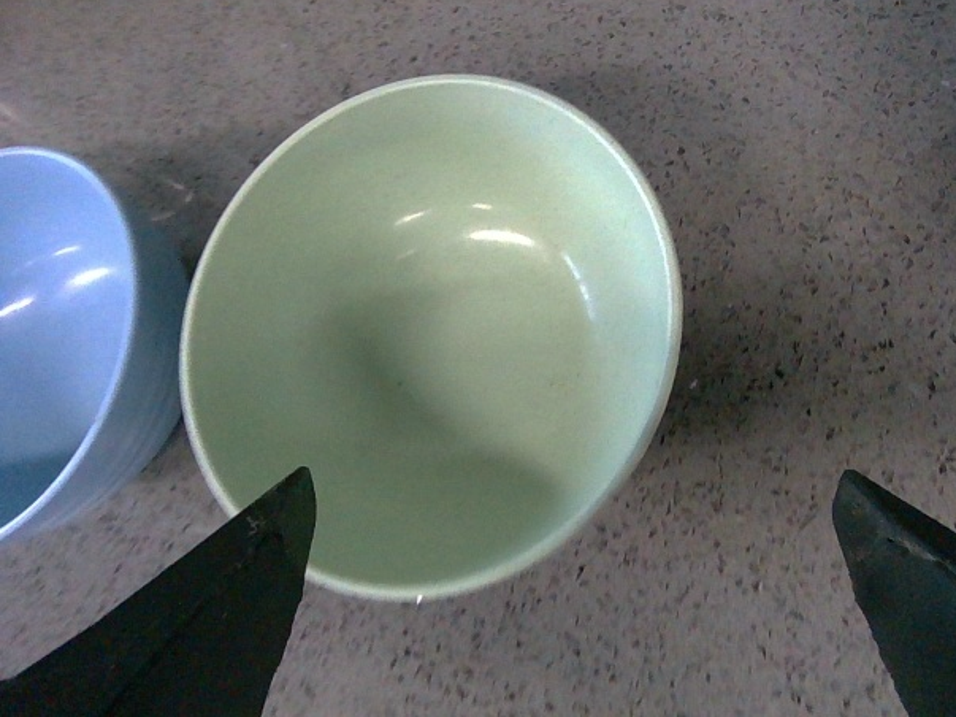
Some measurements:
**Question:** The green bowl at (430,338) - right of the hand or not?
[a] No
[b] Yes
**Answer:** a

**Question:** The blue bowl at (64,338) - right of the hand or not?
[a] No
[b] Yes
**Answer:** a

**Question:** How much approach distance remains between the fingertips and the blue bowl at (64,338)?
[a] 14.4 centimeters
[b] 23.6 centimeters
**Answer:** a

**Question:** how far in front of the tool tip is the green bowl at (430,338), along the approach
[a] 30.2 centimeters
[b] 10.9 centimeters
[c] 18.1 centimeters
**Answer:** b

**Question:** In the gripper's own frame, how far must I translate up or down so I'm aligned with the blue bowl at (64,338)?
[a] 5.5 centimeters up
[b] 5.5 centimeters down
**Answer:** b

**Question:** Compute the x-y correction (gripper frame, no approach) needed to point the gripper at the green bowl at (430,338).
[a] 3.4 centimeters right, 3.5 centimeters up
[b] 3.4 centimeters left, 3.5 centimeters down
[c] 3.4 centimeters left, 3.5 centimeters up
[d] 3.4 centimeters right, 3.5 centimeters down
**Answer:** b

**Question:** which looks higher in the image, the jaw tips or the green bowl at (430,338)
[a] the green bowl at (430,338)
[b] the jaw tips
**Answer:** a

